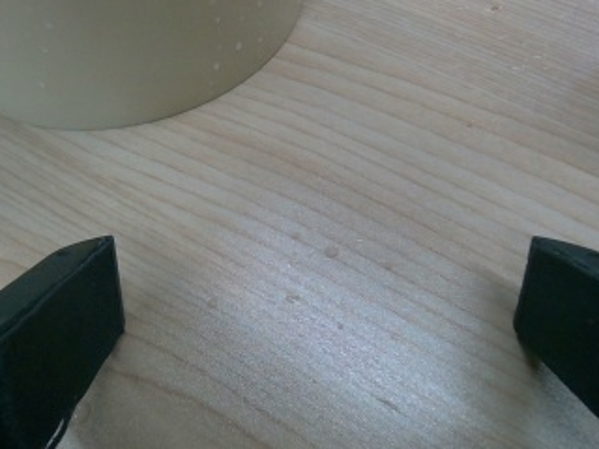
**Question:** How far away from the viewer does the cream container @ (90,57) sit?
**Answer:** 9.8 cm

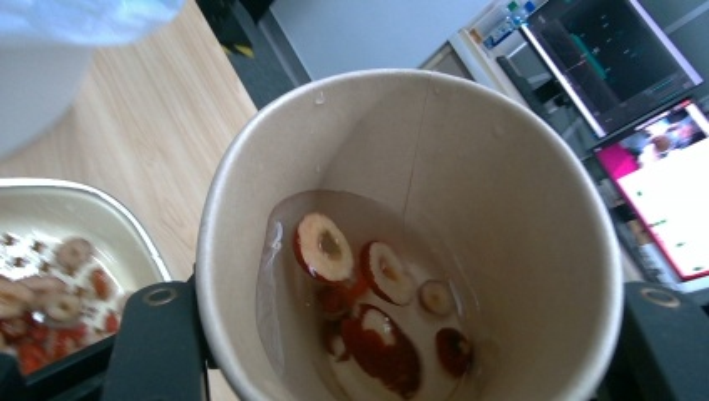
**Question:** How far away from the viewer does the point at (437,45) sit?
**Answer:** 137.6 cm

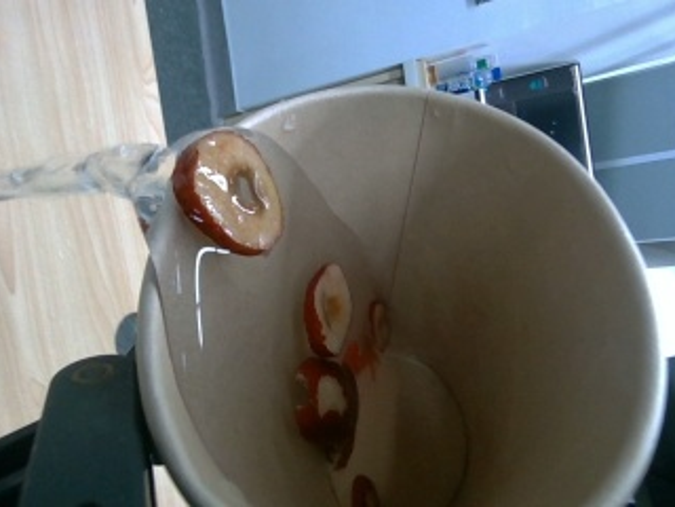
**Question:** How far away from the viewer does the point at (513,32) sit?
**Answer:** 129.6 cm

